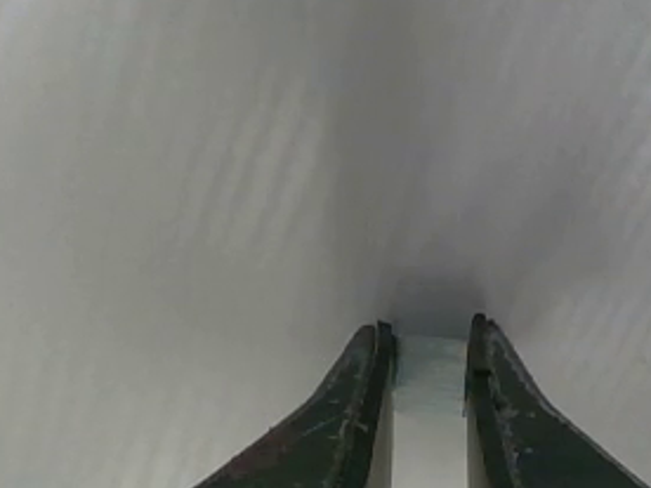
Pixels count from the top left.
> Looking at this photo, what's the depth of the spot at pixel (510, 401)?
Around 4 in.
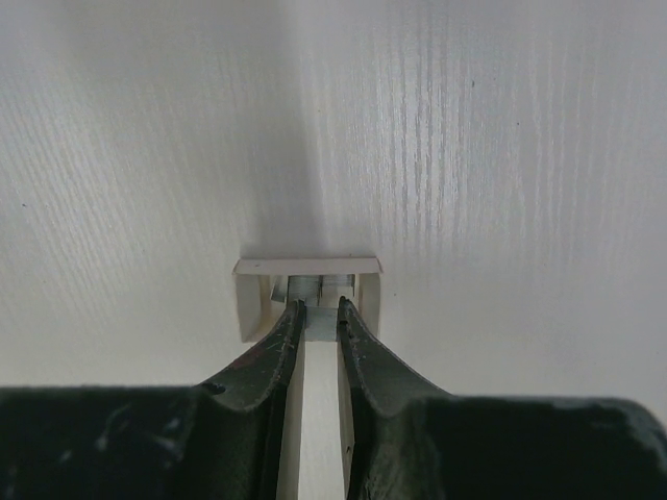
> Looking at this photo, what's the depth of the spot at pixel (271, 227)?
Around 6 in.
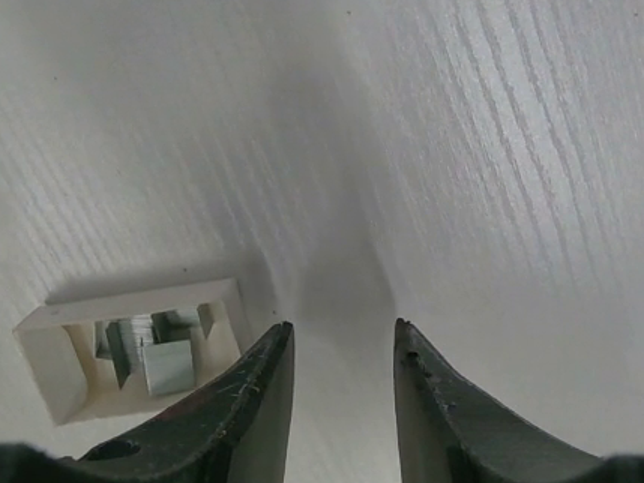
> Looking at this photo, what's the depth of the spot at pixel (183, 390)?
Around 6 in.
